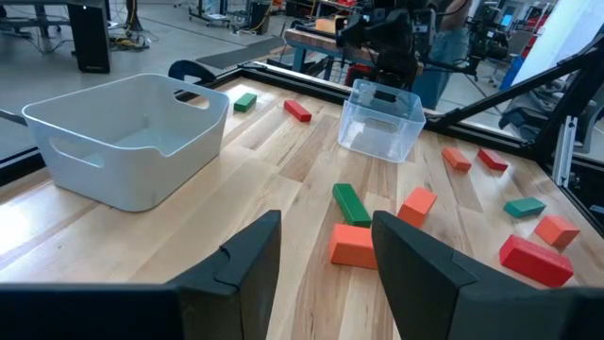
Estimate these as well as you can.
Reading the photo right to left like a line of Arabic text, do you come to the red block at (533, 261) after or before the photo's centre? before
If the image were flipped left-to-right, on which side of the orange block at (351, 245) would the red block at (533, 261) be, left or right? left
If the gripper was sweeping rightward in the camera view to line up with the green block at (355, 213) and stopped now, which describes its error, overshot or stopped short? stopped short
